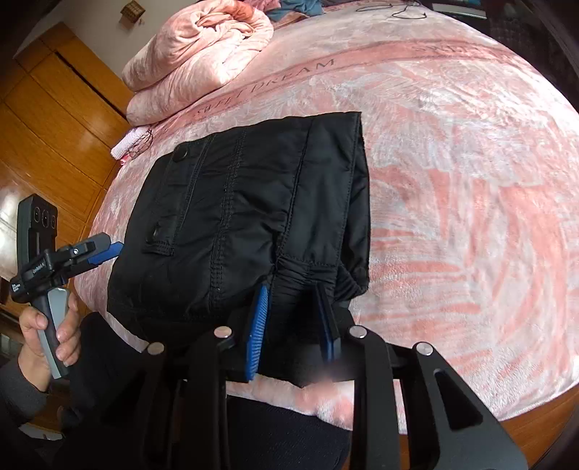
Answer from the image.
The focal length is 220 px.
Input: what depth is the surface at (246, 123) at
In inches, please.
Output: Depth: 13.1 inches.
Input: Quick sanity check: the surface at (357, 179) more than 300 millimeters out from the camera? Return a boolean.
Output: False
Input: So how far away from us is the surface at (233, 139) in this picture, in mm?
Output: Roughly 179 millimeters.
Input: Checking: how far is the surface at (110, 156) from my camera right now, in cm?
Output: I'd say 141.1 centimeters.
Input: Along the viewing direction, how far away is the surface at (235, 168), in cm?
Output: It's about 16.4 centimeters away.
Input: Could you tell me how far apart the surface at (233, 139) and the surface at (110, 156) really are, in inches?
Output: My estimate is 82.3 inches.
